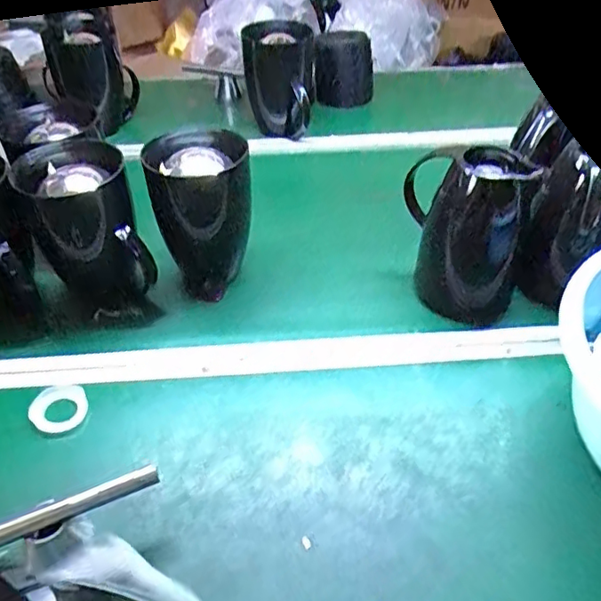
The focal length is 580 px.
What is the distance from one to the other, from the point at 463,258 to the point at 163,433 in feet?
1.36

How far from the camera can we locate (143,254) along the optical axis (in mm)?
745

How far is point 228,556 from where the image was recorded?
52.1 cm

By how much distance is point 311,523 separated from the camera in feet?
1.79

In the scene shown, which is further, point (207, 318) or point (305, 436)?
point (207, 318)

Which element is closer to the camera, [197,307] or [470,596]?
[470,596]

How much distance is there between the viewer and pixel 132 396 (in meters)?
0.67

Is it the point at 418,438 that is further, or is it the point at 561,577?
the point at 418,438

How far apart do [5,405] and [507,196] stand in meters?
0.63

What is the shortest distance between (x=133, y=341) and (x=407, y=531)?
0.39 metres

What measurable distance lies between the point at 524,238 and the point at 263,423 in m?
0.39

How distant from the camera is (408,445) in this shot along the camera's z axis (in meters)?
0.60

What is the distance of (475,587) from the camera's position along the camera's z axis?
0.50 metres

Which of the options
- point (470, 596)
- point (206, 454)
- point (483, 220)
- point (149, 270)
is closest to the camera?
point (470, 596)

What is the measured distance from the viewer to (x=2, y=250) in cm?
70.0

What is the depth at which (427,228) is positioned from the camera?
733mm

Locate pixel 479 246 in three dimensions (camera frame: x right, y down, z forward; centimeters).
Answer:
(22.0, -6.6, 71.1)

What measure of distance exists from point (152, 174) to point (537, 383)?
0.52 metres

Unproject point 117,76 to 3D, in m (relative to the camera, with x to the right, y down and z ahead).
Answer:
(-0.333, -0.408, 1.059)

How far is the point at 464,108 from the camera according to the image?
1.42 m

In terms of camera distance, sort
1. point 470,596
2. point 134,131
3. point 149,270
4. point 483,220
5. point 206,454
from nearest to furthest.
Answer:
point 470,596
point 206,454
point 483,220
point 149,270
point 134,131

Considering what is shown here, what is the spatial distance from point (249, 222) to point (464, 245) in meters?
0.28

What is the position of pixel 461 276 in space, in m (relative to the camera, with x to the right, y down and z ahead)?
(0.205, -0.031, 0.738)
